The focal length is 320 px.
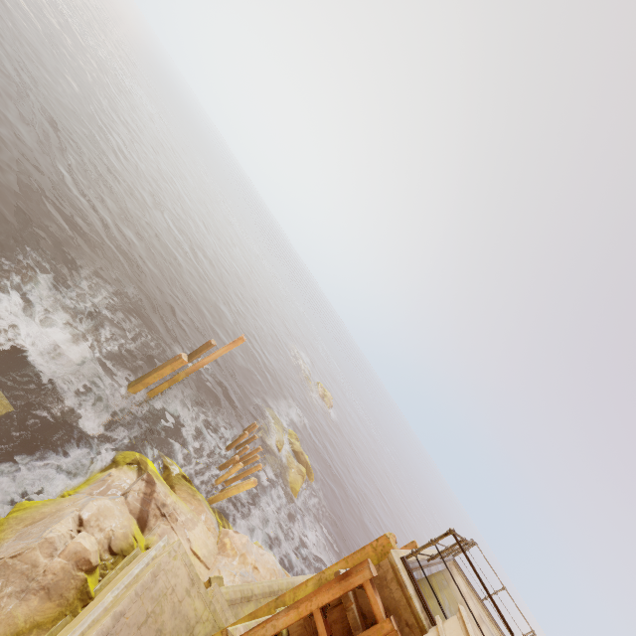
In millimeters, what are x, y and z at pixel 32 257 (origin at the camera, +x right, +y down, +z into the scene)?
(-12957, -2727, 14422)

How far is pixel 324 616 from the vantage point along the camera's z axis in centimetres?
489

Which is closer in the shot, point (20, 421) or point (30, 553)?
point (30, 553)

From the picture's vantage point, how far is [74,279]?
632 inches

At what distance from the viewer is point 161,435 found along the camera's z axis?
598 inches

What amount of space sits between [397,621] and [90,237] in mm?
23333

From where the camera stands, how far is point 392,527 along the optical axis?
45031mm

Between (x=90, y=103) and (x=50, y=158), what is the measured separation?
20.4 meters

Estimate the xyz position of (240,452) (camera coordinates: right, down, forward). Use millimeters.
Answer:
(-4098, 7165, 16922)

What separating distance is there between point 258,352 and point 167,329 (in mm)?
16046

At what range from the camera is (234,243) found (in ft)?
211

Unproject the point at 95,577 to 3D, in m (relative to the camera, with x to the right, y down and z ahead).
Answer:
(-5.12, 5.99, 7.33)

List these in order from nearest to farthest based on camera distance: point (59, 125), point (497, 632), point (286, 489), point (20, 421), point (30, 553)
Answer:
point (30, 553)
point (20, 421)
point (497, 632)
point (286, 489)
point (59, 125)

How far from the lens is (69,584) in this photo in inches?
262

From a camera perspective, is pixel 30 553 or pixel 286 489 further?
pixel 286 489

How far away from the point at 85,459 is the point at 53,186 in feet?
56.7

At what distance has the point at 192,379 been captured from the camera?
67.5 ft

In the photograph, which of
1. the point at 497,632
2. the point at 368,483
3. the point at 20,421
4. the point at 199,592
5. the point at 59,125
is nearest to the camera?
the point at 199,592

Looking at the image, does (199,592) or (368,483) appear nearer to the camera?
(199,592)

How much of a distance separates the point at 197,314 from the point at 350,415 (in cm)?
5043

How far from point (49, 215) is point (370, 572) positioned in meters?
21.9

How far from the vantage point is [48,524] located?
7480mm

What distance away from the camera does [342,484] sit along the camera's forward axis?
3597 centimetres
